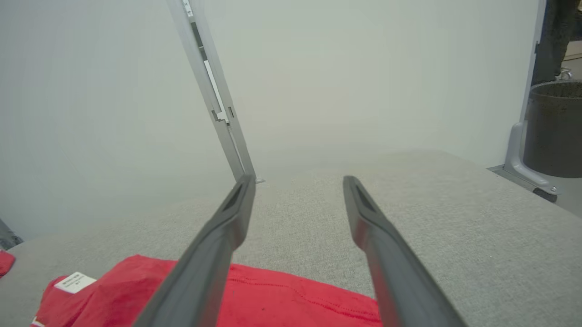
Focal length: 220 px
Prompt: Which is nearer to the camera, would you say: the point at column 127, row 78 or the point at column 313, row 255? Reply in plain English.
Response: The point at column 313, row 255 is nearer.

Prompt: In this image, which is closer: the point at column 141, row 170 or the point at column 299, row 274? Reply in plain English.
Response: Looks like the point at column 299, row 274.

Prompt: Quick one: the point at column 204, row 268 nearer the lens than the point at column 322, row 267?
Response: Yes

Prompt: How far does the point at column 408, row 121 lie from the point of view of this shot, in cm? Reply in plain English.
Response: Approximately 74.5 centimetres.

